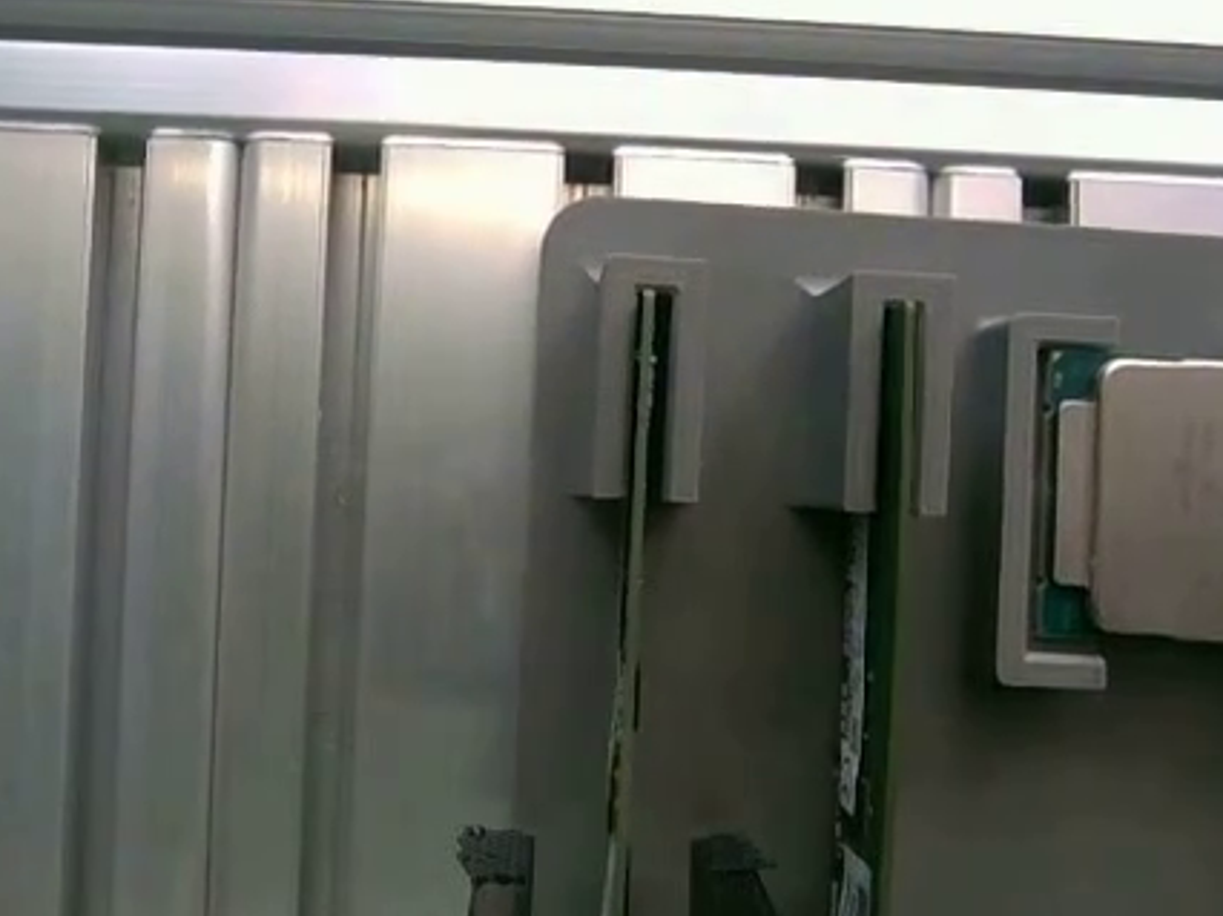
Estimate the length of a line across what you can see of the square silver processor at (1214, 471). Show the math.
Real size: about 4.3 cm
Edges: (1214, 363), (1214, 641)
Apparent size = 641 - 363 = 278 px
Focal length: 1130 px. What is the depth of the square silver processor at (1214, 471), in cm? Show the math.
Distance from the camera = focal length * real size / apparent size = 1130 * 4.3 / 278 = 17.5 cm
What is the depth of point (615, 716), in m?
0.173
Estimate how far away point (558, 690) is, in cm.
18.5
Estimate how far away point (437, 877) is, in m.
0.185
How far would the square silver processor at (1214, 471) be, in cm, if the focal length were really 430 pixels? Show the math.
Distance from the camera = focal length * real size / apparent size = 430 * 4.3 / 278 = 6.7 cm
